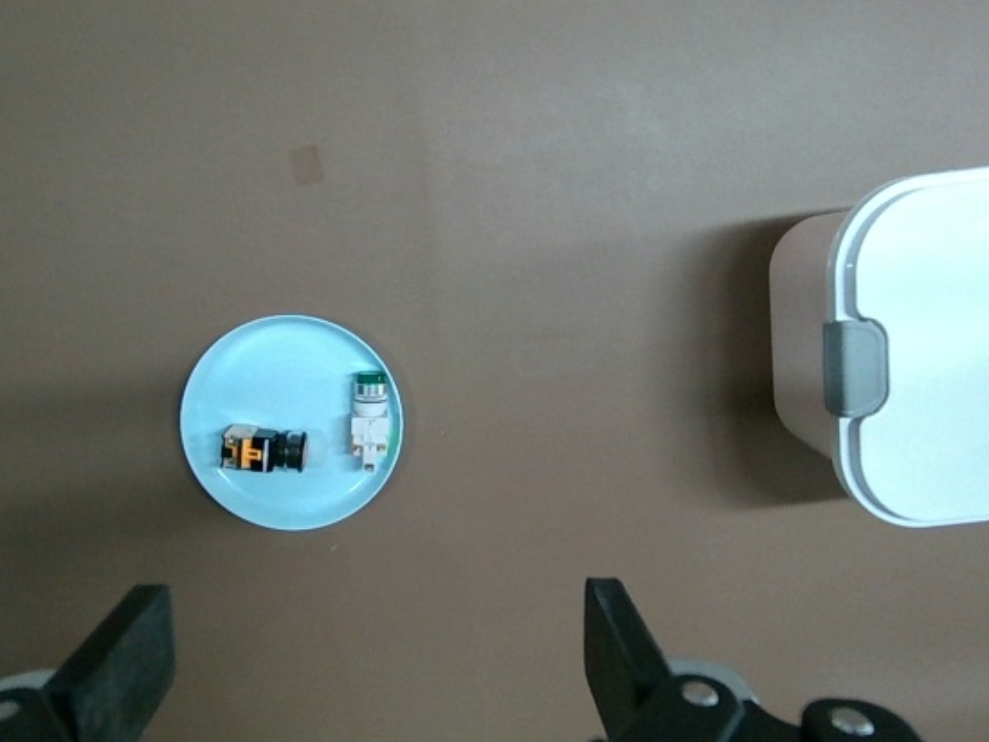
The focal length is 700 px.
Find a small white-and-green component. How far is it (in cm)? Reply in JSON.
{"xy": [368, 422], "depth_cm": 56.8}
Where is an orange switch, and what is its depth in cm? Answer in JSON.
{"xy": [263, 452], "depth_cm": 57.0}
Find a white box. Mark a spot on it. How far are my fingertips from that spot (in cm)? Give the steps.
Where the fingertips would meet: pixel (383, 596), depth ~ 16.4 cm
White box: pixel (926, 344), depth ~ 45.5 cm
Forward = object depth - fingertip depth = 45.5 - 16.4 = 29.1 cm
Right of the fingertips ~ 33.9 cm
Down from the fingertips ~ -5.4 cm
Straight-line distance = sqrt(forward**2 + right**2 + down**2) = sqrt(29.1**2 + 33.9**2 + (-5.4)**2) = 45.0 cm
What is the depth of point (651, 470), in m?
0.618
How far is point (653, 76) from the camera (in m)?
0.575
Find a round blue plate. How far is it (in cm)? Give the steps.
Location: (289, 368)
Edge pixels: (179, 423), (404, 423)
Size in pixels = 404 - 179 = 225 px
True size ~ 18.8 cm
Depth = focal length * true size / size in pixels = 700 * 18.8 / 225 = 58.5 cm
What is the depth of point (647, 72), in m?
0.574
